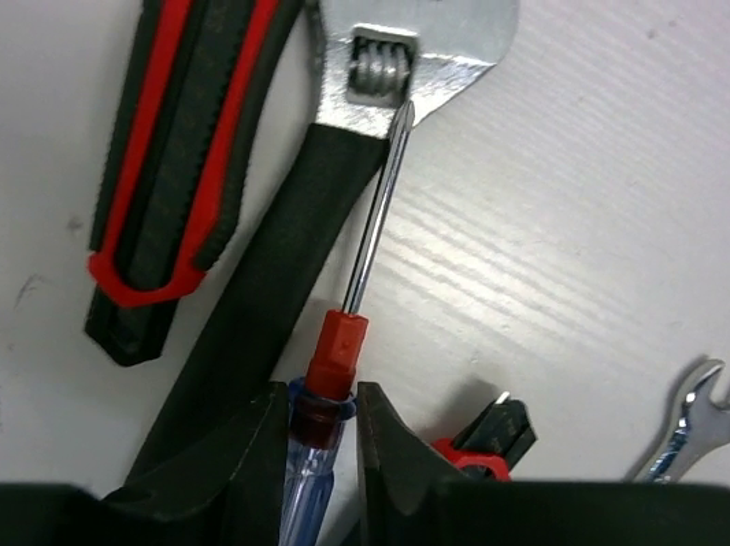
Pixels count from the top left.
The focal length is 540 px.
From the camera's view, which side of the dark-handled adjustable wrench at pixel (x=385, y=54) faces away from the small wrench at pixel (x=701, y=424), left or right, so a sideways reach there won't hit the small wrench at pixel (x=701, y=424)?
left
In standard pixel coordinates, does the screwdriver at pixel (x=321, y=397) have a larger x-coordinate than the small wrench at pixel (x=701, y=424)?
no
